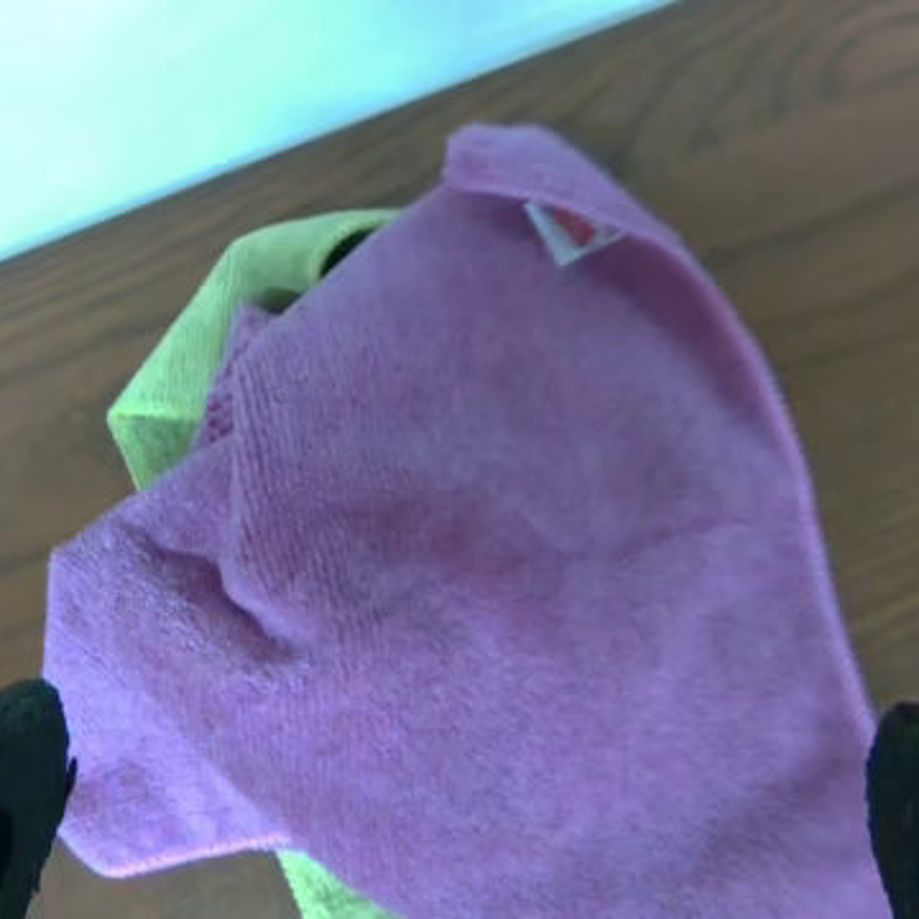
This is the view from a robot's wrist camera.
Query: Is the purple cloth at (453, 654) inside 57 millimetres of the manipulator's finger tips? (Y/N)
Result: N
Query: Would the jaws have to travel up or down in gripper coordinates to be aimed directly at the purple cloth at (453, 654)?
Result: down
